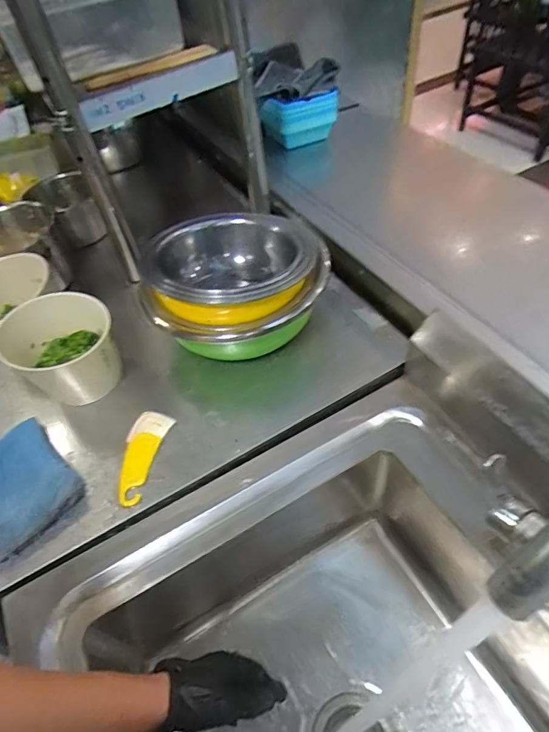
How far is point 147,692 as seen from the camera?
37.3 cm

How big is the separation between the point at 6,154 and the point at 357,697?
1181 millimetres

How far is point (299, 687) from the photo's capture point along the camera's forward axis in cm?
61.0

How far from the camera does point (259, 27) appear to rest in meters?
0.92

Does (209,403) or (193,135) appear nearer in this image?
(209,403)

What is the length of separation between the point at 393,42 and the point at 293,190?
0.44 metres

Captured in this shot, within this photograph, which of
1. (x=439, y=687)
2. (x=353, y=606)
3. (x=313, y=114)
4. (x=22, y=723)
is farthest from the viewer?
(x=313, y=114)

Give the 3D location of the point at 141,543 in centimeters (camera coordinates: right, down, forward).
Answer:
(-15.4, 20.6, 52.9)

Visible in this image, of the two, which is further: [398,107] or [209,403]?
[398,107]

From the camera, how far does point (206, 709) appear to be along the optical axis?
0.39 m

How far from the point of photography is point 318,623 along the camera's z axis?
0.66 metres

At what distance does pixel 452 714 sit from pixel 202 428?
482 millimetres

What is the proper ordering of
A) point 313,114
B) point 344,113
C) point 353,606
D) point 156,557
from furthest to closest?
point 344,113 → point 313,114 → point 353,606 → point 156,557

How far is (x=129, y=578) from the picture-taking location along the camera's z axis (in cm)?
50.5

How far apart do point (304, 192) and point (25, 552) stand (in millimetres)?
908

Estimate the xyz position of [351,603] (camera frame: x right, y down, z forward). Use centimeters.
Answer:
(11.4, 34.8, 67.0)

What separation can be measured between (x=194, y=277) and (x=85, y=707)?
1.745 ft

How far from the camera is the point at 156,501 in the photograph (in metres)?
0.55

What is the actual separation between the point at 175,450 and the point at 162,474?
0.04 meters

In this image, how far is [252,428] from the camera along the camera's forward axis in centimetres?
60.2

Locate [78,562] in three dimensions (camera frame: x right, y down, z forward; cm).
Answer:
(-22.2, 22.4, 51.9)

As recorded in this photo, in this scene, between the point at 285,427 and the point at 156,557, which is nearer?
the point at 156,557

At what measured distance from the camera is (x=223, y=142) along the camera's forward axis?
1072 mm
